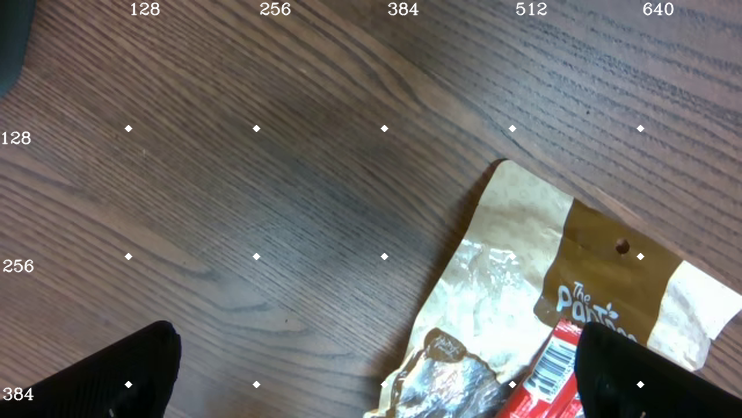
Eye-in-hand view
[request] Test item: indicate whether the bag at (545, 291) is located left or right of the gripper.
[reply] right
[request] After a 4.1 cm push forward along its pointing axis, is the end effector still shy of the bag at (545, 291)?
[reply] yes
